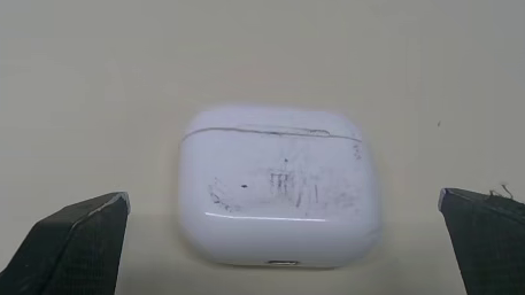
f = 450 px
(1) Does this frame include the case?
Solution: yes
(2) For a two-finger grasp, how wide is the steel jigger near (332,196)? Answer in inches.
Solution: I can't tell, because I don't see any steel jigger.
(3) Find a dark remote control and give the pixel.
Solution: There isn't a dark remote control in this view.
